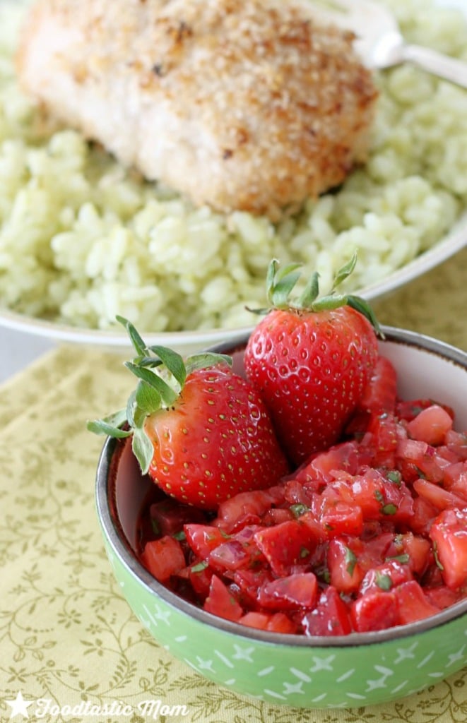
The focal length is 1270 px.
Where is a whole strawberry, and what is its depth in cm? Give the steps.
Pixel: (311, 360)
Edges: (302, 461), (315, 273)
Span in pixels = √((315 − 302)² + (461 − 273)²) = 188 px
Real span ≈ 4.7 cm
Distance from the camera = focal length × real span ÷ span in pixels = 1270 × 4.7 ÷ 188 = 31.8 cm
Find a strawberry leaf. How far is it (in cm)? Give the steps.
Pixel: (153, 382)
Edges: (125, 361), (175, 399)
Span in pixels = √((175 − 125)² + (399 − 361)²) = 63 px
Real span ≈ 1.4 cm
Distance from the camera = focal length × real span ÷ span in pixels = 1270 × 1.4 ÷ 63 = 28.2 cm
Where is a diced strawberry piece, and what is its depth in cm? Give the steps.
Pixel: (330, 464)
Edges: (297, 480), (364, 450)
Span in pixels = √((364 − 297)² + (480 − 450)²) = 73 px
Real span ≈ 1.8 cm
Distance from the camera = focal length × real span ÷ span in pixels = 1270 × 1.8 ÷ 73 = 31.3 cm
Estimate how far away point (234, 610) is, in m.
0.287
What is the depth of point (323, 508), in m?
0.296
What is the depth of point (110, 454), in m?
0.313
